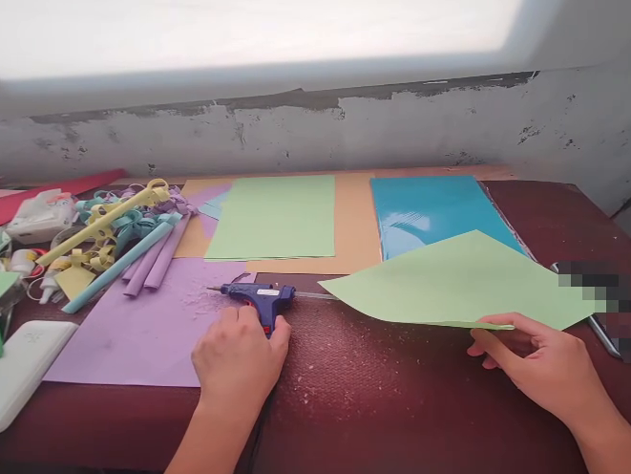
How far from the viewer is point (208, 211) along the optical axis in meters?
0.591

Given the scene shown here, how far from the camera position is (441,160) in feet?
2.357

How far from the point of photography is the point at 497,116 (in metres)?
0.623

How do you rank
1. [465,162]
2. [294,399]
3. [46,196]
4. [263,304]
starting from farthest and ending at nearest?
[465,162]
[46,196]
[263,304]
[294,399]

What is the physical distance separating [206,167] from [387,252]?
1.825ft

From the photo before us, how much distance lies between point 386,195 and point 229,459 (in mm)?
528

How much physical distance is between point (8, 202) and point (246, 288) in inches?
25.48

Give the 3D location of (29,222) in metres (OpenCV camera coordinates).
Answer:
(-0.502, -0.033, 0.540)

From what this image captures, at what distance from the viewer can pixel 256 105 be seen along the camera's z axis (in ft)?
2.031

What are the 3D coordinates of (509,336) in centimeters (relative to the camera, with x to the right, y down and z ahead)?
(20.7, 14.1, 31.4)

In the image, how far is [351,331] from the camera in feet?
1.206

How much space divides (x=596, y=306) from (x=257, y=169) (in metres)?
0.717

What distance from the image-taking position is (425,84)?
573mm

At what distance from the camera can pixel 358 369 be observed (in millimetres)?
329

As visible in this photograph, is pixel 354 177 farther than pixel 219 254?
Yes

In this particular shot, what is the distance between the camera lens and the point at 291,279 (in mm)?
437

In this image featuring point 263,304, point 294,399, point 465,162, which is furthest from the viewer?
point 465,162

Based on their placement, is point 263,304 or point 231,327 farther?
point 263,304

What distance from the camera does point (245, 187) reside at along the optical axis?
0.657 meters

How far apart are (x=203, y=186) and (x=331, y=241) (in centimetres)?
36.3

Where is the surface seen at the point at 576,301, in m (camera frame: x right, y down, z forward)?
(0.322, 0.105, 0.365)

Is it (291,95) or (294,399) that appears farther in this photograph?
(291,95)

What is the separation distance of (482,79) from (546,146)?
26.8cm
